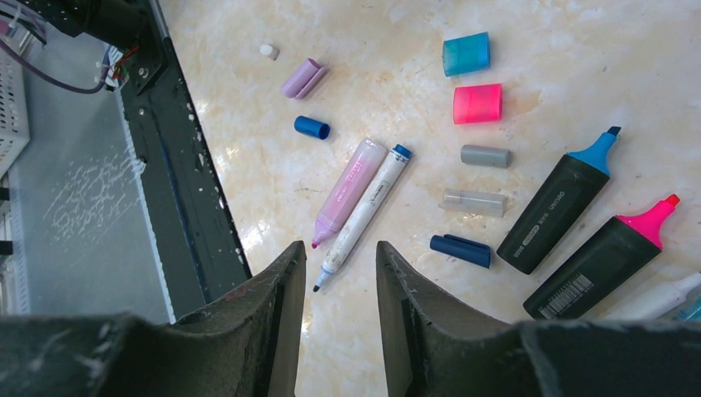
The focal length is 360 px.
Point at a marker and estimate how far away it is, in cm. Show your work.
Position in the image: (395, 161)
Opposite edges: (314, 291), (404, 147)
Apparent size = sqrt((404 - 314)^2 + (291 - 147)^2) = 170 px
Real size: about 13.8 cm
Distance from the camera = focal length * real size / apparent size = 360 * 13.8 / 170 = 29.2 cm
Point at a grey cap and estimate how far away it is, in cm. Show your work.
Position in the image: (475, 155)
Opposite edges: (460, 153), (510, 159)
Apparent size = sqrt((510 - 460)^2 + (159 - 153)^2) = 50 px
Real size: about 3.2 cm
Distance from the camera = focal length * real size / apparent size = 360 * 3.2 / 50 = 23.0 cm
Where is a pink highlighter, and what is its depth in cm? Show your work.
Position in the image: (371, 152)
Opposite edges: (314, 247), (376, 143)
Apparent size = sqrt((376 - 314)^2 + (247 - 143)^2) = 121 px
Real size: about 10.1 cm
Distance from the camera = focal length * real size / apparent size = 360 * 10.1 / 121 = 30.0 cm
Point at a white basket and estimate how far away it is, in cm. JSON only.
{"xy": [18, 138], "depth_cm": 65.9}
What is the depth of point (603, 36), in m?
0.22
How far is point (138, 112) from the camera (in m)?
0.48
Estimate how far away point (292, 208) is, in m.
0.33
